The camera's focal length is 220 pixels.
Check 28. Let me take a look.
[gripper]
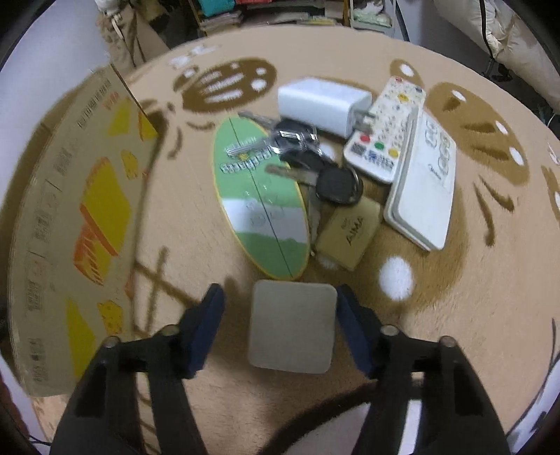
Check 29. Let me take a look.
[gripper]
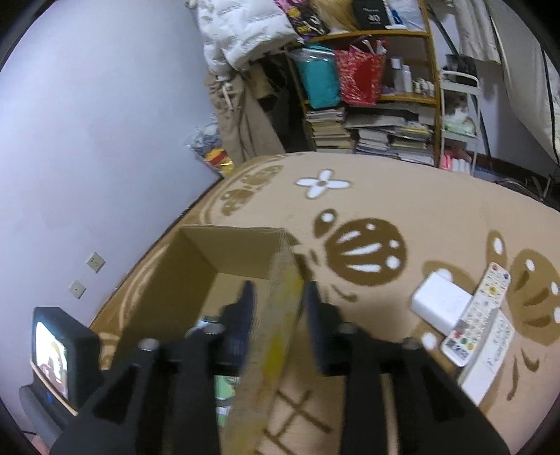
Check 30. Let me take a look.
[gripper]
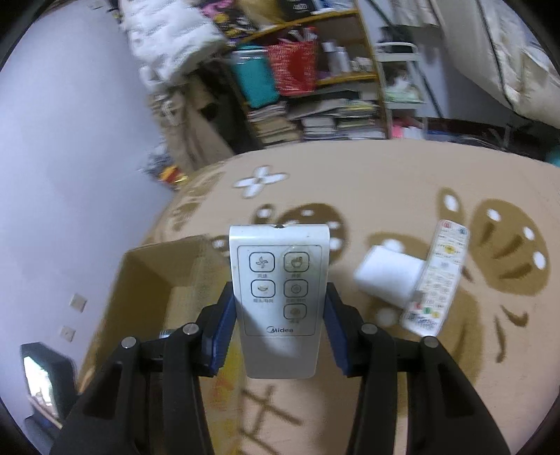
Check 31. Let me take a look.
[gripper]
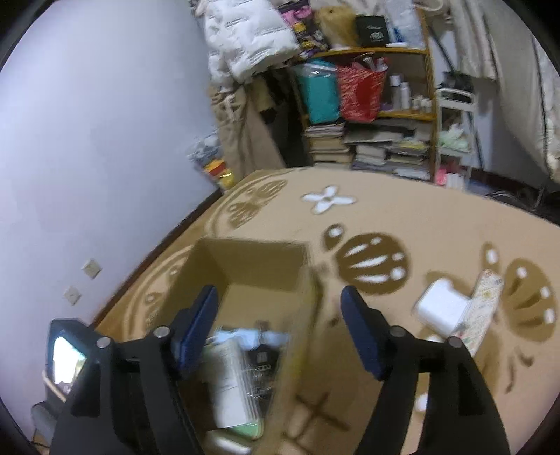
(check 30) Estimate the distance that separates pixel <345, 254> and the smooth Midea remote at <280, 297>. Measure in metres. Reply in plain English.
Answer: ~0.173 m
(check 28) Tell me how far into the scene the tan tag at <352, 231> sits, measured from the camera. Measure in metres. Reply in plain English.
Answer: About 0.133 m.
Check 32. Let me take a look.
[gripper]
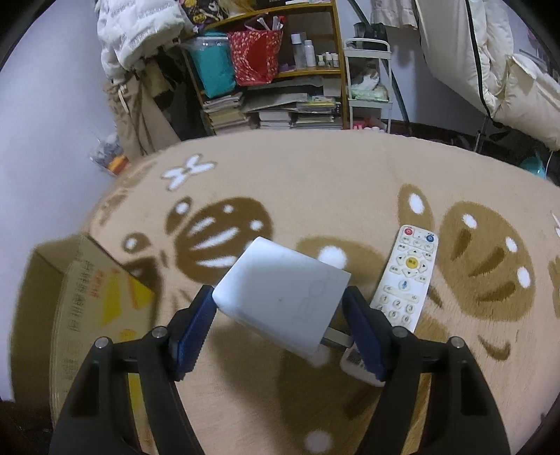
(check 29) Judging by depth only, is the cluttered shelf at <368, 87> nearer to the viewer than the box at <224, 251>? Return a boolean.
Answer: false
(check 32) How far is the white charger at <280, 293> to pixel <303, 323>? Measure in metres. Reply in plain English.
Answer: About 0.018 m, straight-line.
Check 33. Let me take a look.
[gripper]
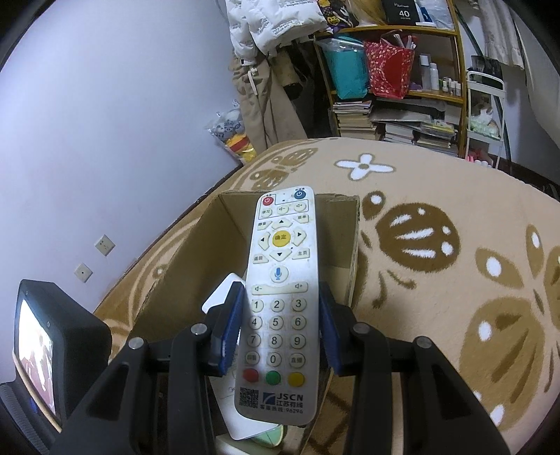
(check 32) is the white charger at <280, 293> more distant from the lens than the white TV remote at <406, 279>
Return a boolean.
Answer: false
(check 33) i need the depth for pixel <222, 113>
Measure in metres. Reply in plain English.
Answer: Close to 1.099 m.
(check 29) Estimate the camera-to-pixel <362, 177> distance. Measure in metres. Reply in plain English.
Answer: I'd say 0.386 m.
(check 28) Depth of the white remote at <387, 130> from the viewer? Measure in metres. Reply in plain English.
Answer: It's roughly 0.137 m from the lens.
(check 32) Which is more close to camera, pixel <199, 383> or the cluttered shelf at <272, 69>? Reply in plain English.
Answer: Pixel <199, 383> is closest.
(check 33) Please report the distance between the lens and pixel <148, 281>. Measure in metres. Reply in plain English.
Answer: It's about 0.340 m away.
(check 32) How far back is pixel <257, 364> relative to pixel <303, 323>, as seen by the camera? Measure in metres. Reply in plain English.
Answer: Close to 0.058 m.
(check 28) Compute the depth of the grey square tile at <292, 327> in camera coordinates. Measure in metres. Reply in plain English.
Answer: Somewhere near 0.105 m.
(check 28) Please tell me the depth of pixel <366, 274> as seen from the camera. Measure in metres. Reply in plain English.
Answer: I'd say 0.125 m.
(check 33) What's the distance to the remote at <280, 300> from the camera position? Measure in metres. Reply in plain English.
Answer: About 0.105 m from the camera.
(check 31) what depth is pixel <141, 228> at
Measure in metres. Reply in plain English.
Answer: I'd say 1.023 m.
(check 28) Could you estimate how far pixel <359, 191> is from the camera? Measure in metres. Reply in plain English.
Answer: 0.131 m.
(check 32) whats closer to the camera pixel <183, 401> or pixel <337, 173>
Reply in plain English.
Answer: That's pixel <183, 401>.
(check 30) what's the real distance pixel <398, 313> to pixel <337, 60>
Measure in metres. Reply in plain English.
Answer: Approximately 1.052 m.
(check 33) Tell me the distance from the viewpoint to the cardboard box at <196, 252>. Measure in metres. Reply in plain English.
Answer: Looks like 0.194 m.
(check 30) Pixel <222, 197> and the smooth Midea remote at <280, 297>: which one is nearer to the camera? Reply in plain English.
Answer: The smooth Midea remote at <280, 297> is the nearer one.
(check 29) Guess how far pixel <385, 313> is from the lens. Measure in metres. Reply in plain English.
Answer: The camera is 0.213 m from pixel <385, 313>.
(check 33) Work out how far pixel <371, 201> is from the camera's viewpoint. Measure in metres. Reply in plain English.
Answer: Approximately 0.293 m.
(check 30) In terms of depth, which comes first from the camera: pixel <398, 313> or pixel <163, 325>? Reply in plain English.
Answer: That would be pixel <398, 313>.
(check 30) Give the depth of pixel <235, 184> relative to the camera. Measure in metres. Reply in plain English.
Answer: Close to 0.443 m.
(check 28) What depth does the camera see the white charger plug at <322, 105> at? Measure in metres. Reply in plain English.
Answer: Looks like 0.131 m.
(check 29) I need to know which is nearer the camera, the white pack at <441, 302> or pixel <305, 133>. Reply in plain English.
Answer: It's the white pack at <441, 302>.
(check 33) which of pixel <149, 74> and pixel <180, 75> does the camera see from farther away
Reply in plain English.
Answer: Farther: pixel <180, 75>
